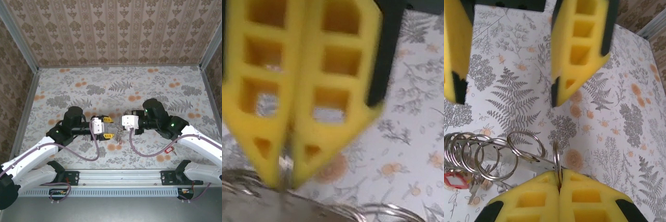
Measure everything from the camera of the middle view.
Question: Need depth of the spot at 400,181 from the camera. I need it in inches. Reply in plain English.
Answer: In this image, the depth of the spot at 400,181 is roughly 15 inches.

Question: Depth to the spot at 372,44, please. I need it in inches. Reply in plain English.
Answer: In this image, the depth of the spot at 372,44 is roughly 4 inches.

Question: I want to know how far the spot at 282,119 is from the spot at 243,165. I need it in inches. Reply in plain English.
Answer: Between the spot at 282,119 and the spot at 243,165, the distance is 15 inches.

